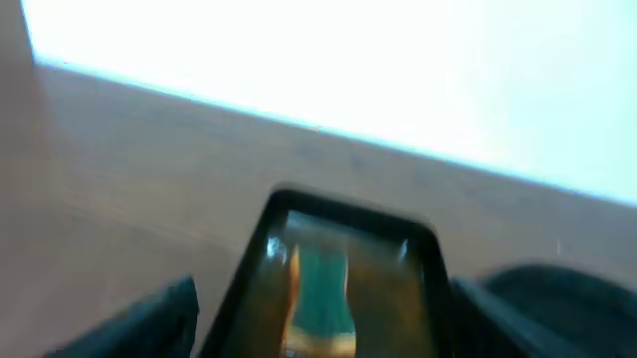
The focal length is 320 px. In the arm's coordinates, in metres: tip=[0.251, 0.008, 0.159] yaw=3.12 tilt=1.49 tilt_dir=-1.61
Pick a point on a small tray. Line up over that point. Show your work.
Small tray: at (399, 293)
Going straight down, the gripper lands: below the picture
Gap right in the picture ~ 0.117 m
Gap up in the picture ~ 0.151 m
Picture right, in the arm's axes = (cos(yaw), sin(yaw)) = (cos(3.12), sin(3.12)) = (-1.000, 0.022)
Picture up, in the arm's axes = (-sin(yaw), cos(yaw)) = (-0.022, -1.000)
Move = gap right * picture right + gap up * picture up = 0.117 * (-1.000, 0.022) + 0.151 * (-0.022, -1.000) = (-0.120, -0.148) m
Target = tip + move = (0.251, 0.008) + (-0.120, -0.148) = (0.131, -0.140) m
Distance to move = sqrt((-0.120)**2 + (-0.148)**2) = 0.191 m
Lined up before the move (within 0.02 m)? 0.191 >= 0.02, so no
